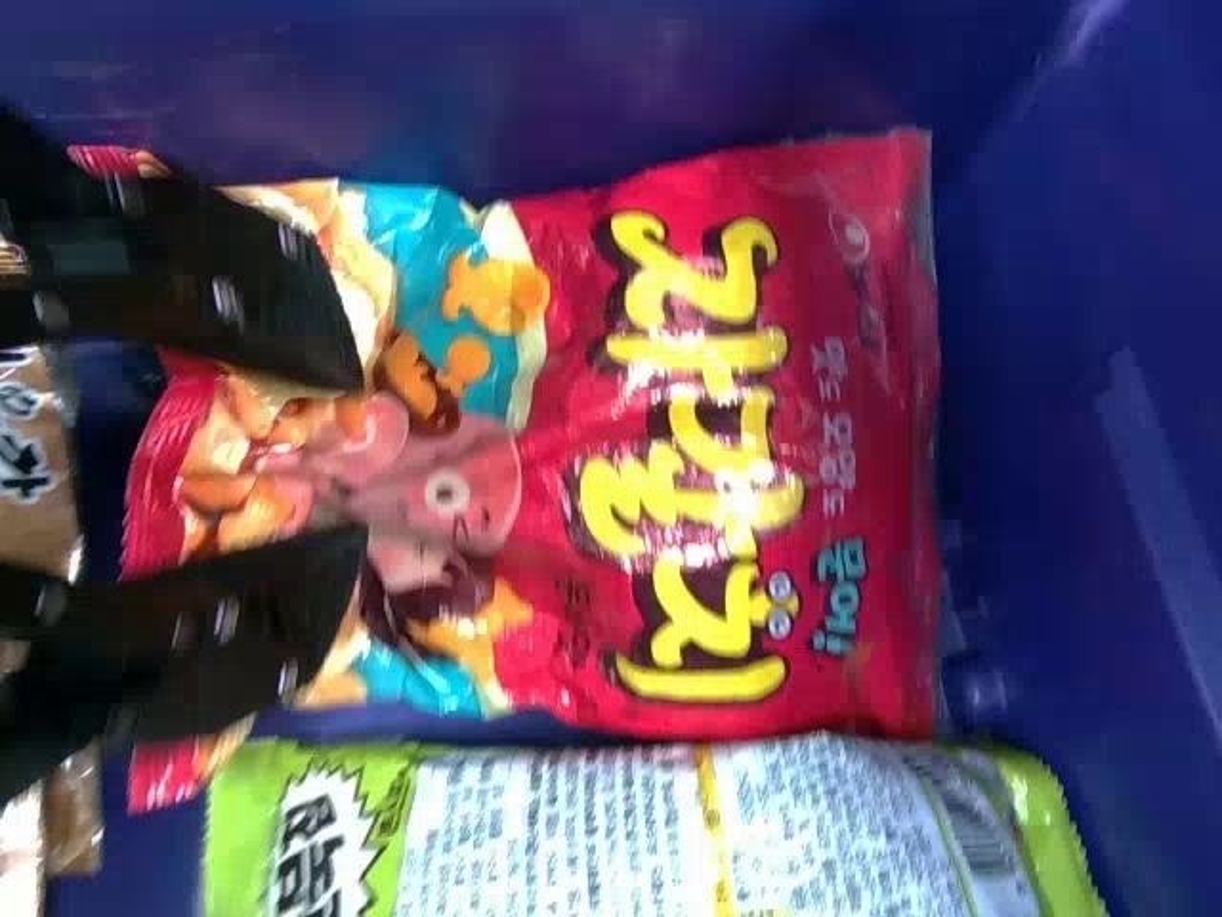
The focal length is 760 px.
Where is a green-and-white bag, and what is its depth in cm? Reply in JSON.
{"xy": [652, 833], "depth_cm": 17.8}
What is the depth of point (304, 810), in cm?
19.7
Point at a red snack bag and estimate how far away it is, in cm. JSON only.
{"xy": [766, 461], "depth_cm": 19.7}
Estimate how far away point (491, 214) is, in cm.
21.2
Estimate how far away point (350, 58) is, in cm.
17.3
